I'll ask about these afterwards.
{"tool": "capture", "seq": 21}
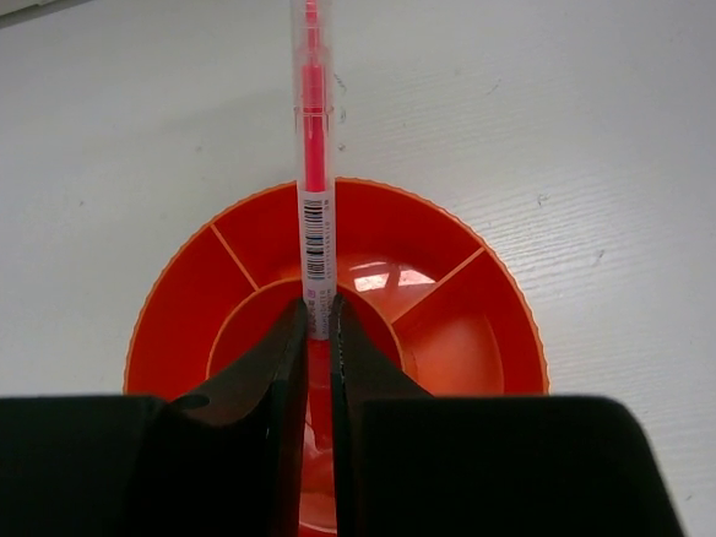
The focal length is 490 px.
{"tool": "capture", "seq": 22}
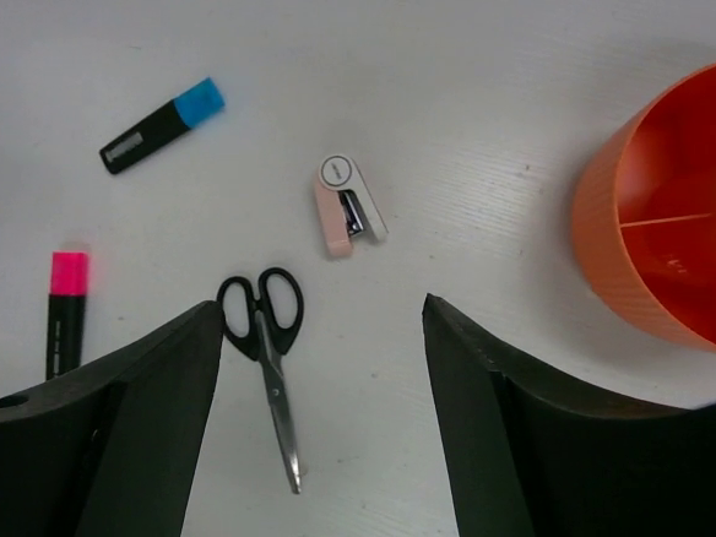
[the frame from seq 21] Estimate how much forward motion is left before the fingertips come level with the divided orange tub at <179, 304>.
0.024 meters.

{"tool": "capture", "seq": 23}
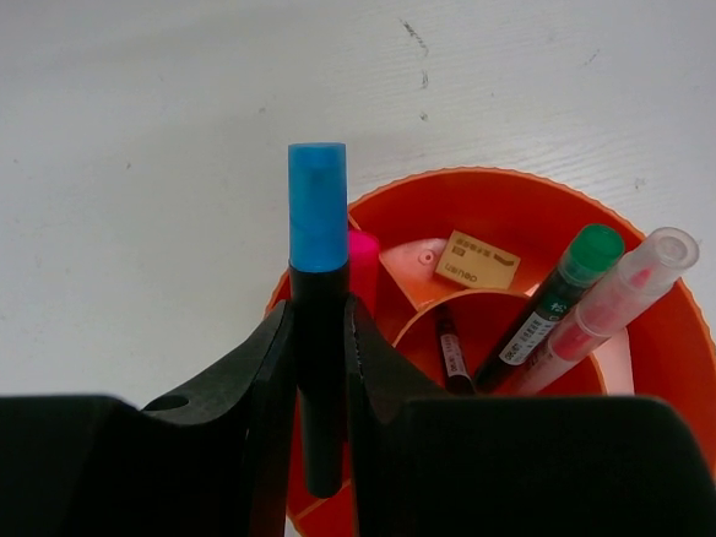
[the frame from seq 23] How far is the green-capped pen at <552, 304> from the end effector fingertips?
0.065 meters.

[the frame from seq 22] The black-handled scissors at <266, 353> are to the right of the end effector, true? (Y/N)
N.

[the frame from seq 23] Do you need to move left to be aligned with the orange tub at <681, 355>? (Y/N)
N.

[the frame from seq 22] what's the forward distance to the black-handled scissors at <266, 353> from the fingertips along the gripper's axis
0.081 meters.

